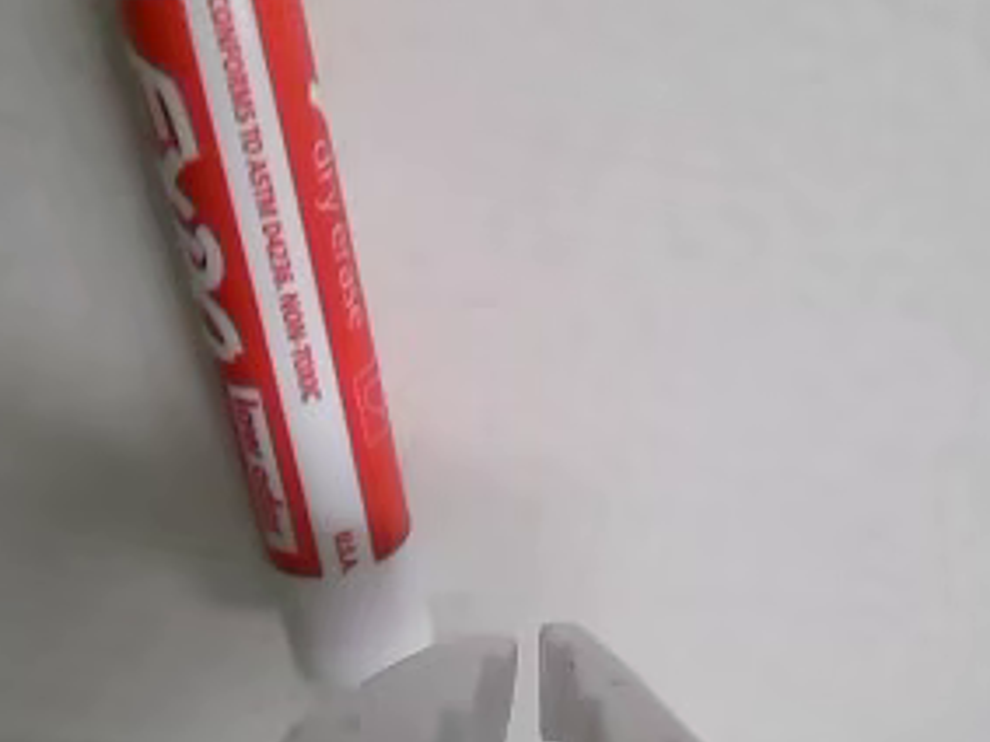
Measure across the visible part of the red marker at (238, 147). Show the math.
Real size ≈ 1.7 cm
Opposite edges: (159, 167), (325, 127)
Size in pixels = √((325 − 159)² + (167 − 127)²) = 171 px
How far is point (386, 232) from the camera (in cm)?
13.8
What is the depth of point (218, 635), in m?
0.165
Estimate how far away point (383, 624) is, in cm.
14.8
